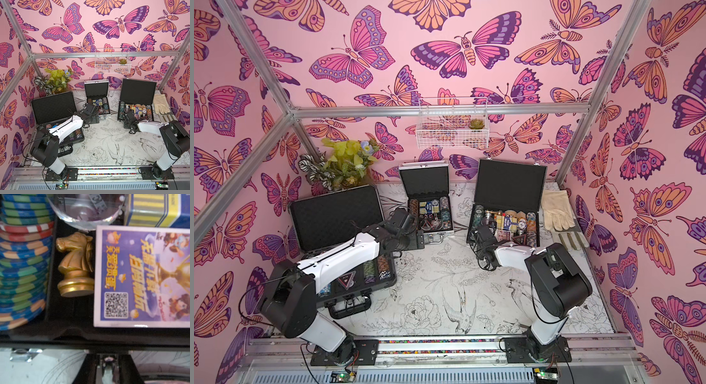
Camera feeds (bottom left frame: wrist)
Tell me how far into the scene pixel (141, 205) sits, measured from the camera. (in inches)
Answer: Approximately 2.7 in.
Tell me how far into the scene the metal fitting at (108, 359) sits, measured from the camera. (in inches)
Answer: Approximately 2.9 in.
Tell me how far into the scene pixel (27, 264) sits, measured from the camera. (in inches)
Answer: Approximately 3.1 in.
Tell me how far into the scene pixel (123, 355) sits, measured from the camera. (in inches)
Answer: Approximately 2.9 in.
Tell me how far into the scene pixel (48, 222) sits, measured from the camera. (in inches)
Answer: Approximately 3.5 in.
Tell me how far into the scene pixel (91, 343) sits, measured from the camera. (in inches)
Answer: Approximately 2.6 in.
